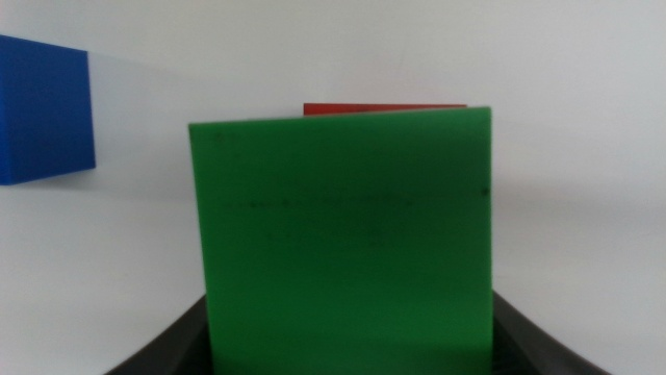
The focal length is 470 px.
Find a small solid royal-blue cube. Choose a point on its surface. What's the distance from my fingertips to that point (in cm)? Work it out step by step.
Where the fingertips would meet: pixel (355, 316), depth ≈ 11.9 cm
Small solid royal-blue cube: pixel (47, 146), depth ≈ 17.5 cm
Forward = object depth − fingertip depth = 17.5 − 11.9 = 5.6 cm
Right of the fingertips ≈ -11.0 cm
Down from the fingertips ≈ -4.8 cm
Distance = √(forward² + right² + down²) = √(5.6² + (-11.0)² + (-4.8)²) = 13.2 cm
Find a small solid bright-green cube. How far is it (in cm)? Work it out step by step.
Location: (343, 198)
Edges: (201, 243), (490, 241)
Span in pixels = √((490 − 201)² + (243 − 241)²) = 289 px
True span ≈ 5.2 cm
Depth = focal length × true span / span in pixels = 470 × 5.2 / 289 = 8.5 cm
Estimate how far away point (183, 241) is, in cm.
20.1
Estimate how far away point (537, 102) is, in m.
0.184
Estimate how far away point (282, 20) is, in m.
0.185
